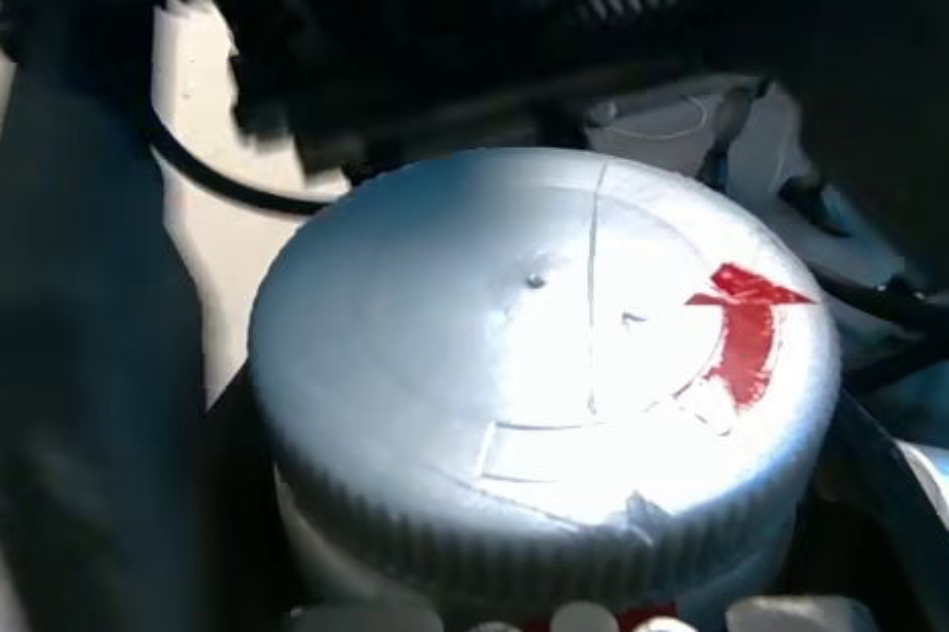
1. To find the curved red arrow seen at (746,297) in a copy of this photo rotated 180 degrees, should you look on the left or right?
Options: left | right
left
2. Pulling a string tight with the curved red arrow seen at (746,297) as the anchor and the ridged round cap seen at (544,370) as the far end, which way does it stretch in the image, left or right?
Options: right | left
left
